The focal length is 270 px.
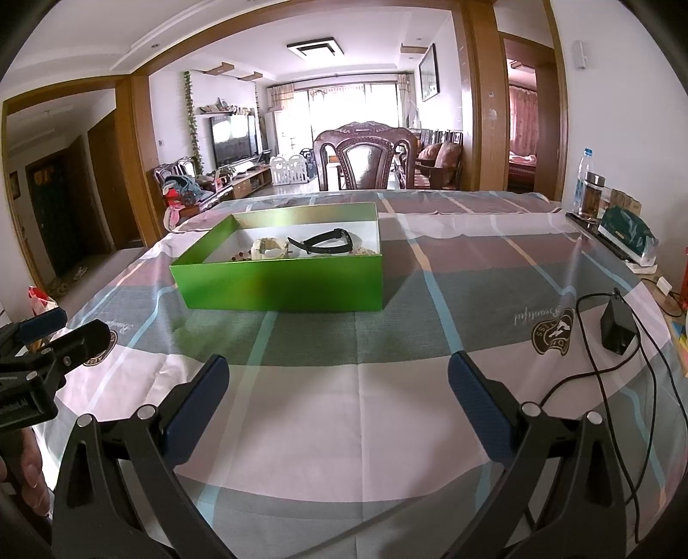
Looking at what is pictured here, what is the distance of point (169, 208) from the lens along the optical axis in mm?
2609

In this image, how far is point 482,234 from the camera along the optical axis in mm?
470

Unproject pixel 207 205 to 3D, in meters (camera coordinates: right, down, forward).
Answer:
(-1.645, -0.924, 2.896)

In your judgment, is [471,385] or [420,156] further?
[420,156]

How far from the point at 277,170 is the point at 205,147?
61.95 inches

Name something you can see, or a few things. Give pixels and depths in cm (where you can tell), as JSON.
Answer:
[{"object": "green pack", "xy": [625, 234]}, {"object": "bottle", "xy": [589, 182]}, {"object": "black watch", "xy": [326, 241], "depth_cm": 45.1}]

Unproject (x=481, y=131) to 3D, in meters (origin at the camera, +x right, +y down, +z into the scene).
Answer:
(1.174, -1.231, 1.718)

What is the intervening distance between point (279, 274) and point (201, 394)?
218 millimetres

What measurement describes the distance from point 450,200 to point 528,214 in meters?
0.226

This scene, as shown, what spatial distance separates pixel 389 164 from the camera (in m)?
1.031

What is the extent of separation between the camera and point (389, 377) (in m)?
0.228

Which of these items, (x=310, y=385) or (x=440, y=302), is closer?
(x=310, y=385)

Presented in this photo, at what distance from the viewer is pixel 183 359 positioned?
253mm

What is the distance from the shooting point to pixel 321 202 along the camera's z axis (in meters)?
0.715

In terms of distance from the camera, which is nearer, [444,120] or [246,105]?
[444,120]

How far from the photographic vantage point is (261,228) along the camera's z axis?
475 millimetres

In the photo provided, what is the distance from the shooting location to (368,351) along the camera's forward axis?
257 millimetres

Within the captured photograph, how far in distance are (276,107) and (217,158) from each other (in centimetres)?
229.6
